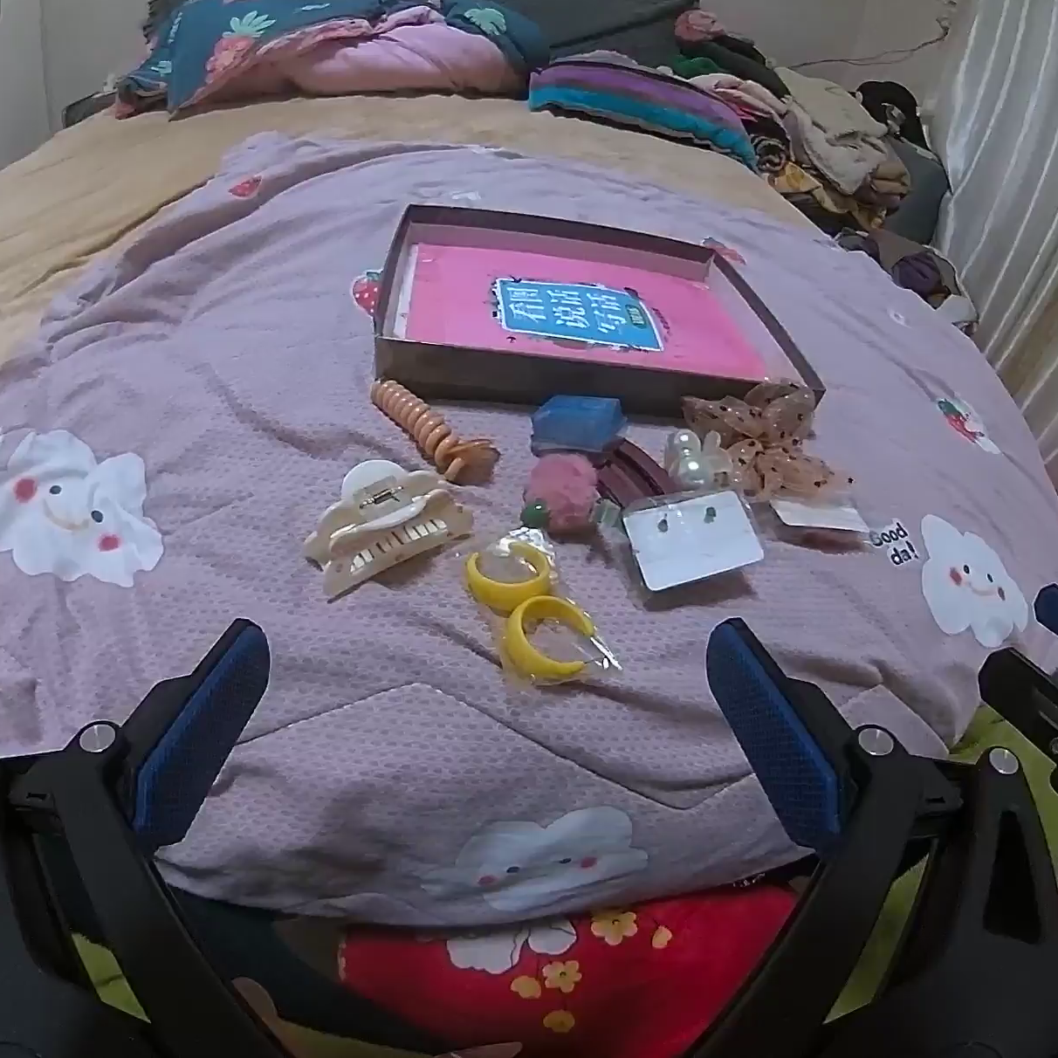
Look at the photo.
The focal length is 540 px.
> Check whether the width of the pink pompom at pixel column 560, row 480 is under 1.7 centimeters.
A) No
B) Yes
A
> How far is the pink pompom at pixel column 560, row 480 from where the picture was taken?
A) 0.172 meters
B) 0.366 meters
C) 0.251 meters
C
